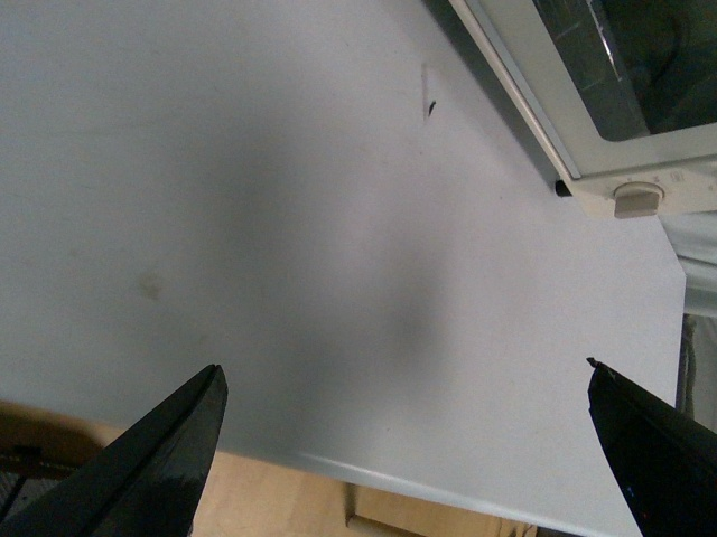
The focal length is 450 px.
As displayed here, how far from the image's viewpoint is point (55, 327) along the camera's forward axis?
14.6cm

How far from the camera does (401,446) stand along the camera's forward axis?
0.864 ft

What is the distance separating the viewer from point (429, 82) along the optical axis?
0.293 metres

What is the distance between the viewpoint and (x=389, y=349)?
259 millimetres

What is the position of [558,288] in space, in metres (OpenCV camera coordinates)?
(0.192, 0.013, 0.428)

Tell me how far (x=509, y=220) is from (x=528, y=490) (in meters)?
0.225

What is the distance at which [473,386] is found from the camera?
1.047 ft

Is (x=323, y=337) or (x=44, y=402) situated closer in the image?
(x=44, y=402)

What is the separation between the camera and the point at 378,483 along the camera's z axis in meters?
0.248

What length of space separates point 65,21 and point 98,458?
0.502ft

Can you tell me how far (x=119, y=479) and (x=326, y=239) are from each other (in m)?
0.171

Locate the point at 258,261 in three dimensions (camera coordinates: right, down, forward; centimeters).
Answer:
(-4.5, -0.6, 20.0)

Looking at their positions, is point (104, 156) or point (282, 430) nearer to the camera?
point (104, 156)

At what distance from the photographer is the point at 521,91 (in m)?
0.312

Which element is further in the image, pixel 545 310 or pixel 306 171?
pixel 545 310

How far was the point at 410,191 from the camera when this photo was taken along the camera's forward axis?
27.7 cm

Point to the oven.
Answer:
(594, 101)

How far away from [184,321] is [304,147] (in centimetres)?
10.2
